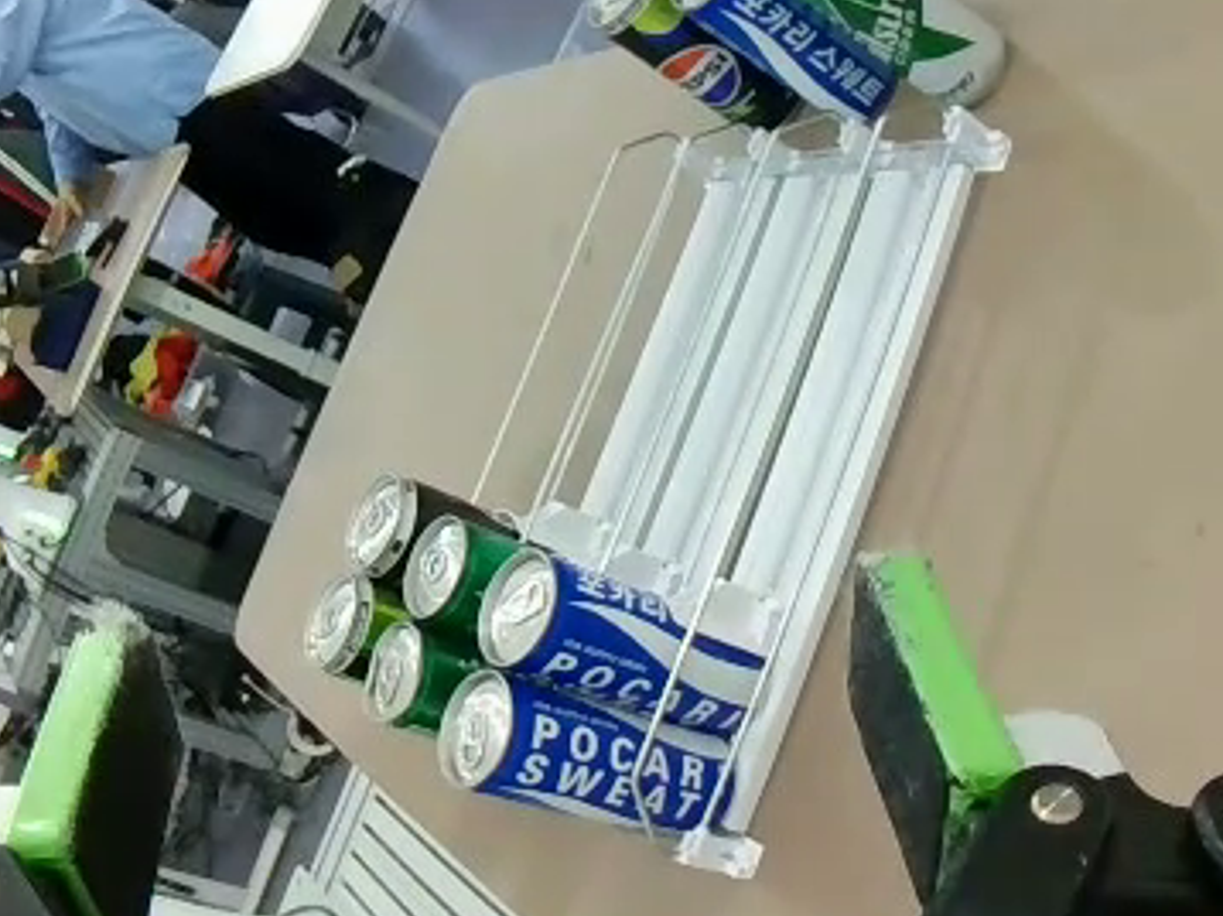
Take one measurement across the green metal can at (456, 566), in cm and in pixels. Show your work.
Real span ≈ 5.3 cm
Endpoints: (429, 627), (477, 524)
Span in the image = √((477 − 429)² + (627 − 524)²) = 114 px
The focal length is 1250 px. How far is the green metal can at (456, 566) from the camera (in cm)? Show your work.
Distance from the camera = focal length × real span ÷ span in the image = 1250 × 5.3 ÷ 114 = 58.1 cm
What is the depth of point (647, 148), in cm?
88.9
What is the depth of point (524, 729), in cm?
48.7
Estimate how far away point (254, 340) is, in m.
2.663
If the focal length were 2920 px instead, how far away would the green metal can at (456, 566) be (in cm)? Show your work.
Distance from the camera = focal length × real span ÷ span in the image = 2920 × 5.3 ÷ 114 = 135.8 cm
